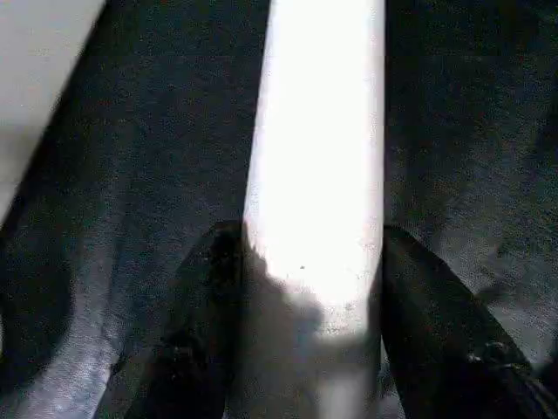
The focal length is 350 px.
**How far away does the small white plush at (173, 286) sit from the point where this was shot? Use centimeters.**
I can't answer that: there isn't a small white plush in the photo.

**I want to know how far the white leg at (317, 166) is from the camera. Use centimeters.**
8.6 cm

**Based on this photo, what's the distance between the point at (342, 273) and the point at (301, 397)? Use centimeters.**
2.9 cm

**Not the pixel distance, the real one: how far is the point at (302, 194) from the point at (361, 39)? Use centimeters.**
4.8 cm

